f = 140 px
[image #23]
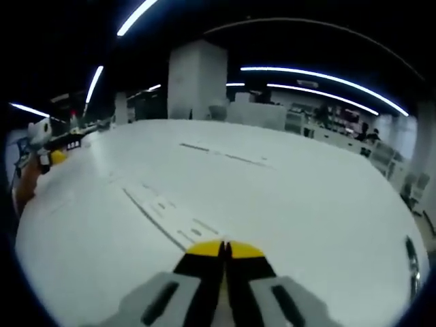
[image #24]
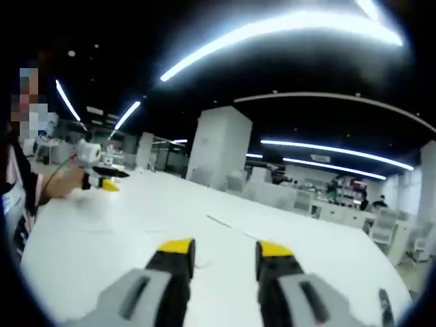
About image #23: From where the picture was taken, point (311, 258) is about 0.10 metres away.
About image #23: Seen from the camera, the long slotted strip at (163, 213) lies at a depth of 0.15 metres.
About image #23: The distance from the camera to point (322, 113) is 3.28 metres.
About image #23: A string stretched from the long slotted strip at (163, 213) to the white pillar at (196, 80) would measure 3.03 metres.
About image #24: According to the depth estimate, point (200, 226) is 0.40 metres from the camera.
